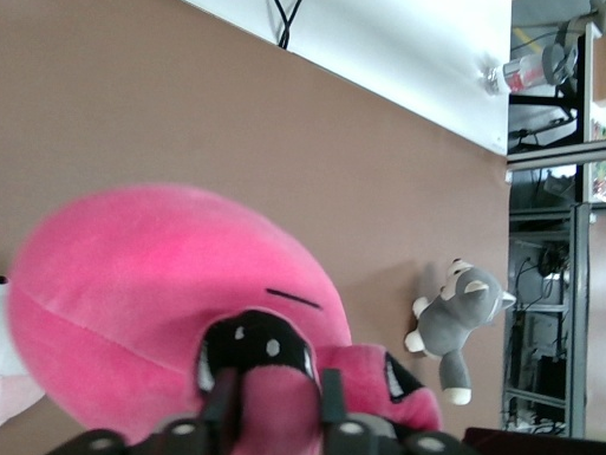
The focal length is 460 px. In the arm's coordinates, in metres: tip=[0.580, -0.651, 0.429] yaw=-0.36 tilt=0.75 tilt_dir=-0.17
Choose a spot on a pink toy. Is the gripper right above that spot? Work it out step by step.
Pink toy: at (148, 287)
Spot straight below the gripper: (28, 314)
Offset right in the picture ≈ -0.026 m (measured in the arm's xy plane; from this camera angle, the point appears right of the landing spot)
Offset up in the picture ≈ 0.045 m
Picture right, in the arm's axes = (cos(yaw), sin(yaw)) = (cos(-0.36), sin(-0.36)) = (0.936, -0.352)
Picture up, in the arm's axes = (-sin(yaw), cos(yaw)) = (0.352, 0.936)
Move = offset right × picture right + offset up × picture up = -0.026 × (0.936, -0.352) + 0.045 × (0.352, 0.936) = (-0.008, 0.051) m
Target = tip + move = (0.580, -0.651) + (-0.008, 0.051) = (0.572, -0.600) m
Length of the move = √((-0.008)² + 0.051²) = 0.052 m
Lined up (within 0.02 m)? 0.052 ≥ 0.02, so no
